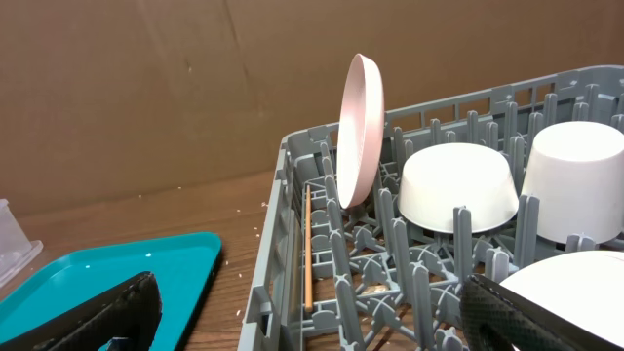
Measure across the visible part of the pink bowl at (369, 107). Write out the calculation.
Real size ≈ 15.6 cm
Edges: (354, 205), (367, 58)
Apparent size = √((367 - 354)² + (205 - 58)²) = 148 px
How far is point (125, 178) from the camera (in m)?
0.692
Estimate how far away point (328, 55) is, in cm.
53.8
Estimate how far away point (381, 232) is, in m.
0.379
